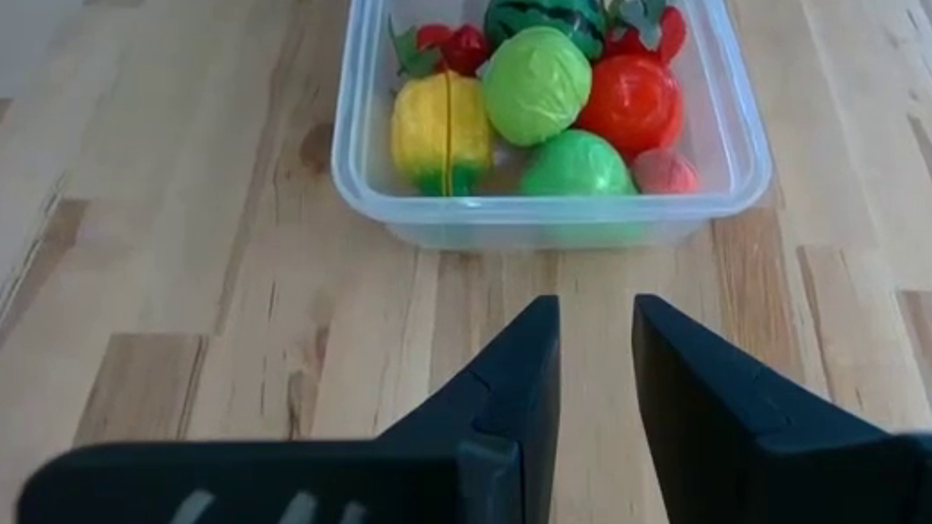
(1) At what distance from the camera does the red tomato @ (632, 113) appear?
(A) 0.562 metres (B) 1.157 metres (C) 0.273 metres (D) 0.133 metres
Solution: C
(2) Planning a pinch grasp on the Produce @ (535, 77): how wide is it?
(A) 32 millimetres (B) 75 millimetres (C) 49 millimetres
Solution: C
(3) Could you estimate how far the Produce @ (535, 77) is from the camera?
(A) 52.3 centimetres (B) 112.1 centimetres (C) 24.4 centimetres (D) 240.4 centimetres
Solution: C
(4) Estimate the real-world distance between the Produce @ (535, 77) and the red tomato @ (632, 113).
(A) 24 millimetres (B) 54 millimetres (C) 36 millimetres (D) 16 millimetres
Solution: B
